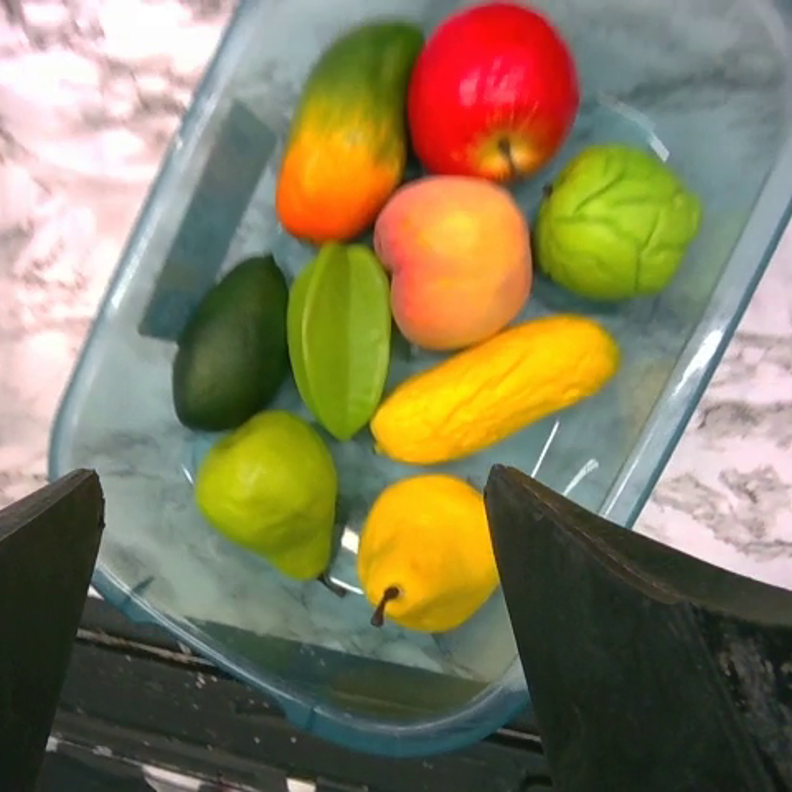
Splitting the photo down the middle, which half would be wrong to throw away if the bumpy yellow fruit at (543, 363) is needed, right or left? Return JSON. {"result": "right"}
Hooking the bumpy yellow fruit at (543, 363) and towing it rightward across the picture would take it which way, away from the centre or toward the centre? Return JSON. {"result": "away from the centre"}
